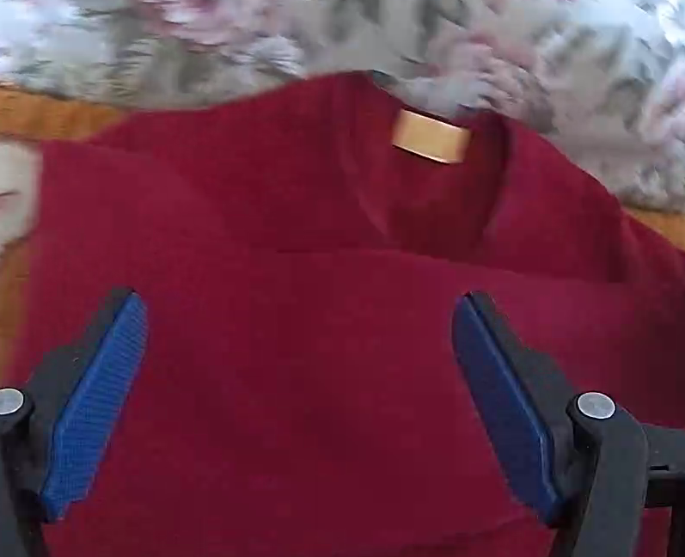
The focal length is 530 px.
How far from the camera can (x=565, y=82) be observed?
0.27 meters

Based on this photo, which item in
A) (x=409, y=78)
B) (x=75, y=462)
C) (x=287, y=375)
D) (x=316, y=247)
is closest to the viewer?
(x=75, y=462)

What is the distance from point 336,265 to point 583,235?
6.53 inches

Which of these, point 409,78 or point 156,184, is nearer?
point 156,184

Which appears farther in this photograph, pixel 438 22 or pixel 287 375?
pixel 438 22

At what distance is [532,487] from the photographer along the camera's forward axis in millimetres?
75

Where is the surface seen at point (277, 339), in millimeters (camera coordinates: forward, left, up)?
(189, 23, -22)

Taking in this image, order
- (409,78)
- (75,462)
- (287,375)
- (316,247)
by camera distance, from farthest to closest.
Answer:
(409,78) > (316,247) > (287,375) > (75,462)

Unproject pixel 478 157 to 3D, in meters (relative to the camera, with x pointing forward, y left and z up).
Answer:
(0.271, -0.073, 0.062)

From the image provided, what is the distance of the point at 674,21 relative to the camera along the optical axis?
26.4cm

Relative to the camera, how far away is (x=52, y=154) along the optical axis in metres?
0.18

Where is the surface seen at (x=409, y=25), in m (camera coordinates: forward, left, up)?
(0.240, -0.035, 0.124)

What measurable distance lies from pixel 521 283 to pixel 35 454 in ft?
0.69

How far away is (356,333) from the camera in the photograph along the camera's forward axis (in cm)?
20.0

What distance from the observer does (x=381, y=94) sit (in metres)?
0.25

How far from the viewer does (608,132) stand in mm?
298

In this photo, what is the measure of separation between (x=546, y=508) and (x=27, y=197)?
0.703ft

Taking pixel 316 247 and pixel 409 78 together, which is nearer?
pixel 316 247

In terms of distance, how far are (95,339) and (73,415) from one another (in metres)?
0.02

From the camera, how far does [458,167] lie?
10.48 inches

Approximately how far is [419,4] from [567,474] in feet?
0.76

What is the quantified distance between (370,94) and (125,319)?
0.19 m

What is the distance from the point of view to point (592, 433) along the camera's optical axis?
0.244 ft
